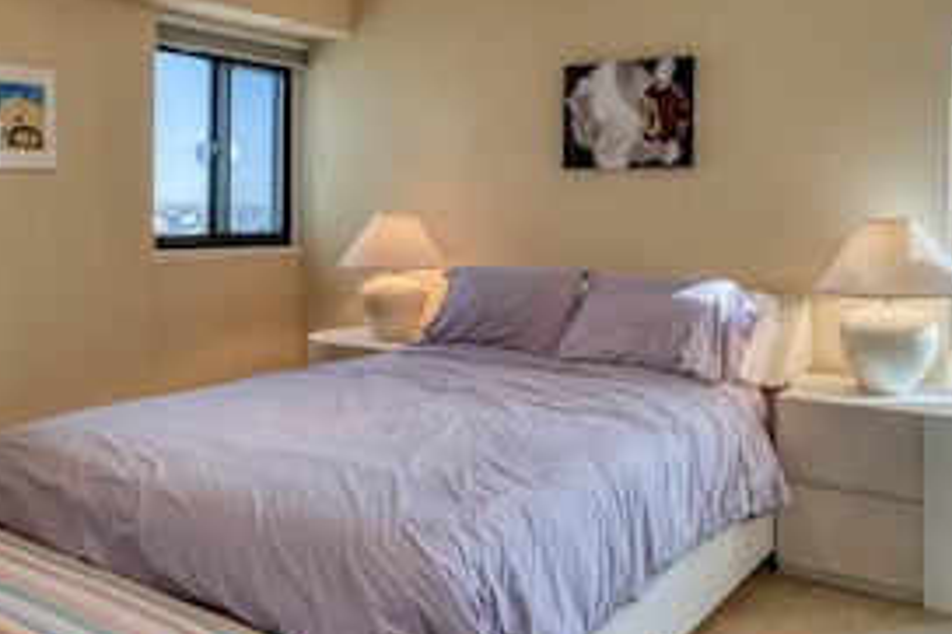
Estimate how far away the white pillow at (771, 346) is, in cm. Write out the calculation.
Endpoints: (773, 293), (773, 389)
True span ≈ 34.2 cm
Apparent span = 389 - 293 = 96 px
Focal length ≈ 910 px
Depth = focal length * true span / apparent span = 910 * 34.2 / 96 = 324.2 cm
